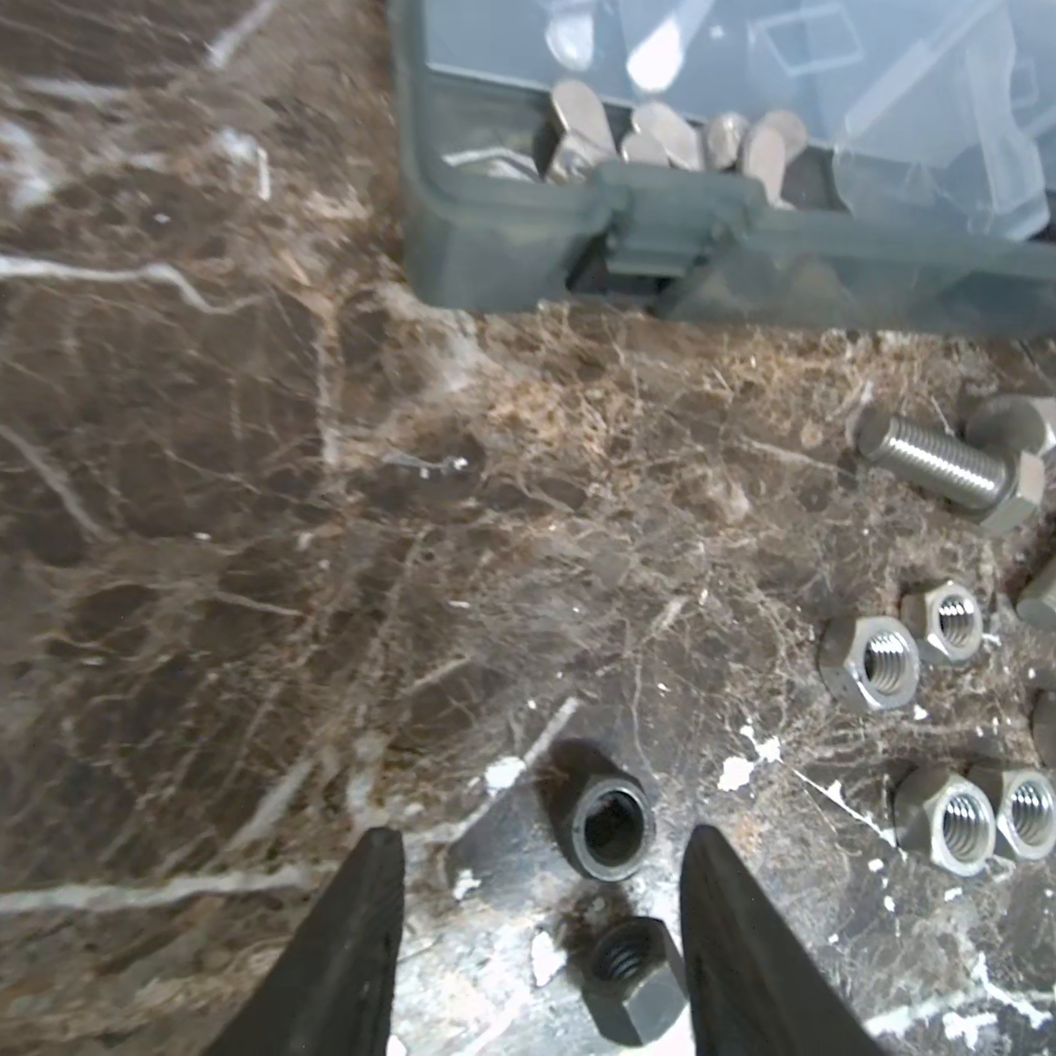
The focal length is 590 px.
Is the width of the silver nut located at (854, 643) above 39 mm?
no
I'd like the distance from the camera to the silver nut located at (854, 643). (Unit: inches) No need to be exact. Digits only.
6
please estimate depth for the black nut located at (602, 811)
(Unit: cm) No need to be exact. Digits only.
14
